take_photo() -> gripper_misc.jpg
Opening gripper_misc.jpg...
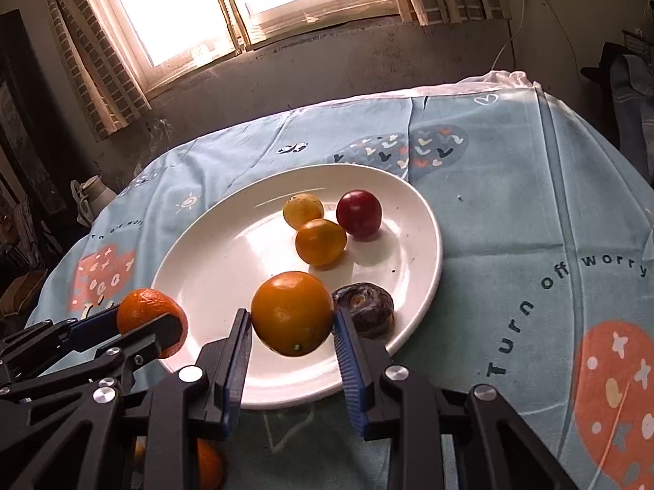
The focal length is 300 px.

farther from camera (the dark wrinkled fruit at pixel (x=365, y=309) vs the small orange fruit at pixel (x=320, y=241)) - the small orange fruit
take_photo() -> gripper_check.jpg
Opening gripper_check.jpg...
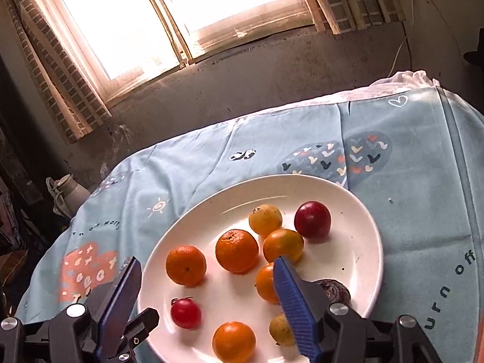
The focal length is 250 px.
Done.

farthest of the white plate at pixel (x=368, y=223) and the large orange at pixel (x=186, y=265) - the large orange
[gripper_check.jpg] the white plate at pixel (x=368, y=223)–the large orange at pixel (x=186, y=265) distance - 19.3 cm
